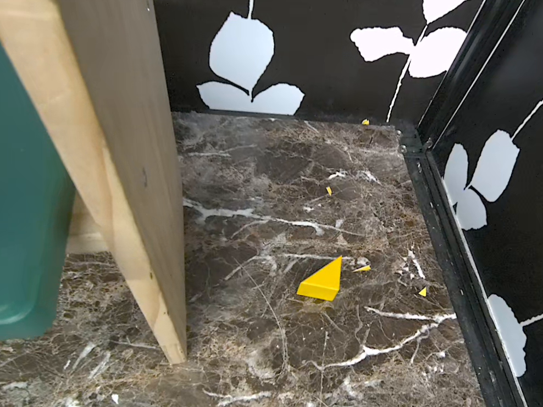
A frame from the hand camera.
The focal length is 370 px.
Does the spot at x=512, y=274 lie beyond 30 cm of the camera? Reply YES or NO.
YES
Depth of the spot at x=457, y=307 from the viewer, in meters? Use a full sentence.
The spot at x=457, y=307 is at a depth of 0.419 m.
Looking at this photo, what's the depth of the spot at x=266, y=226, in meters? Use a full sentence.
The camera sees the spot at x=266, y=226 at a depth of 0.446 m.
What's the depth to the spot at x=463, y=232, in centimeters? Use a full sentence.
Relative to the camera, the spot at x=463, y=232 sits at a depth of 52.7 cm.
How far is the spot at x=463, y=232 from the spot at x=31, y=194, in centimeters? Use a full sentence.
The spot at x=463, y=232 and the spot at x=31, y=194 are 53.3 cm apart.
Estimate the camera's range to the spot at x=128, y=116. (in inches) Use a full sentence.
Along the camera's viewing axis, the spot at x=128, y=116 is 7.1 in out.
